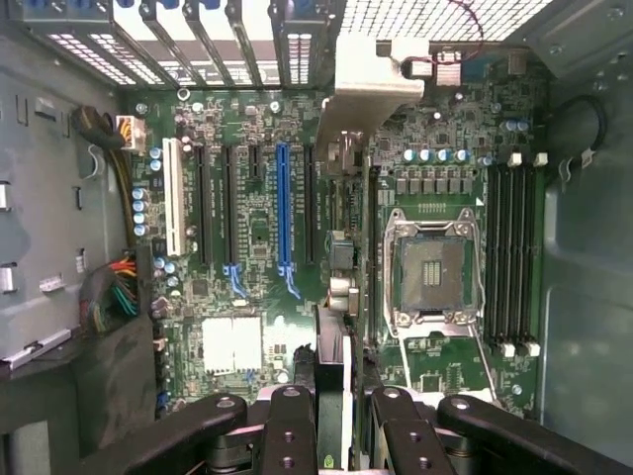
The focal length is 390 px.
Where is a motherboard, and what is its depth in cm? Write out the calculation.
Location: (251, 223)
Endpoints: (134, 230), (540, 234)
Span in pixels = sqrt((540 - 134)^2 + (234 - 230)^2) = 406 px
Real span ≈ 31.7 cm
Distance = focal length * real span / span in pixels = 390 * 31.7 / 406 = 30.5 cm
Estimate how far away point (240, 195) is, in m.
0.300
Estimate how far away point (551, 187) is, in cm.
30.2
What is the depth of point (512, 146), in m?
0.302
